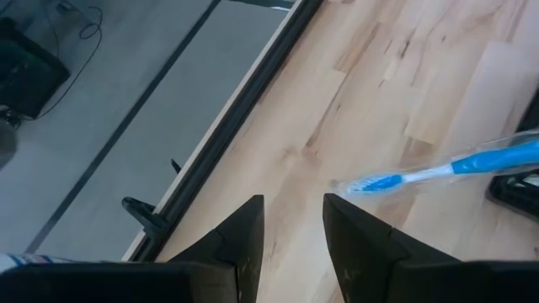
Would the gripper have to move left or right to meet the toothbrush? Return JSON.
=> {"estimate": "right"}
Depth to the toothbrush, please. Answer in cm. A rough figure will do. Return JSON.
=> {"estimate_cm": 16}
